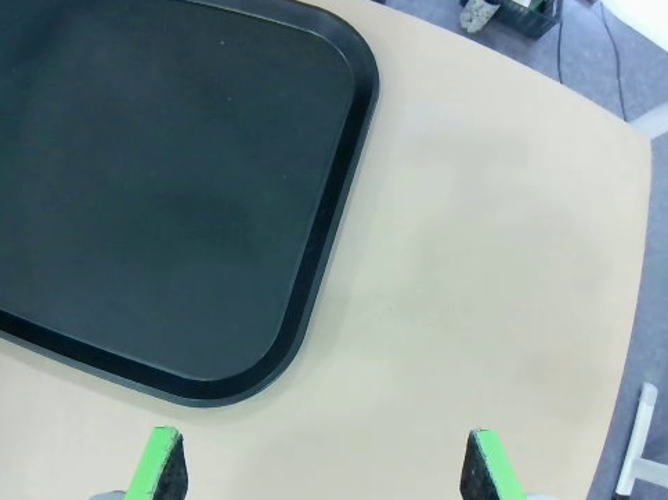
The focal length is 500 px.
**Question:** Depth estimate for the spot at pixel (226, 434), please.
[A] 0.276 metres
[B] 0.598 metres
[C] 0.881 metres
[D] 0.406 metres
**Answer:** [A] 0.276 metres

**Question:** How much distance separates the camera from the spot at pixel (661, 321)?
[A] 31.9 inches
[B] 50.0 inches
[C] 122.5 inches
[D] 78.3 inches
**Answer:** [B] 50.0 inches

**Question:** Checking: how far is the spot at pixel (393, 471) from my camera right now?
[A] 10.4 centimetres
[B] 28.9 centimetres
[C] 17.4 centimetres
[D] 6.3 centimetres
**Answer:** [B] 28.9 centimetres

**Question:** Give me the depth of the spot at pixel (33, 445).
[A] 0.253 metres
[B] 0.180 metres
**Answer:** [A] 0.253 metres

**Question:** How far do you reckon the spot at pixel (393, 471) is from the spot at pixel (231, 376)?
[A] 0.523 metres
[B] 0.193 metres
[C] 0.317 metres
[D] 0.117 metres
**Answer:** [D] 0.117 metres

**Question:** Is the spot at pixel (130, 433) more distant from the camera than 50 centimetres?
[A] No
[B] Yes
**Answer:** [A] No

